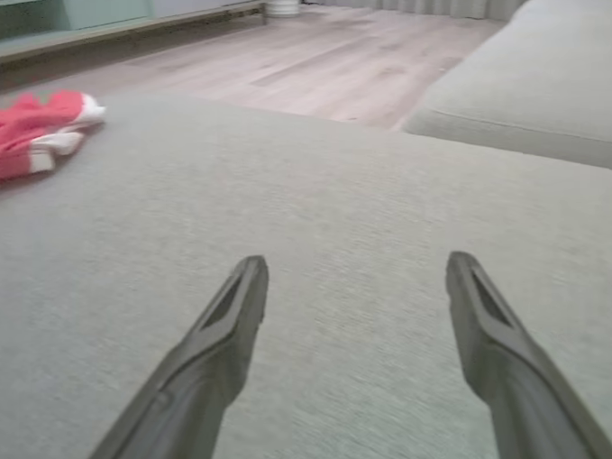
Check which of the spot at pixel (600, 6) and the spot at pixel (13, 61) is farther from the camera.
The spot at pixel (13, 61)
Depth of the spot at pixel (154, 48) from the viewer? Round it.
Around 2.6 metres
Which is the more faraway one, the spot at pixel (379, 98) or the spot at pixel (104, 394)?
The spot at pixel (379, 98)
Quick one: depth of the spot at pixel (550, 291)? Round it.
Around 0.2 metres
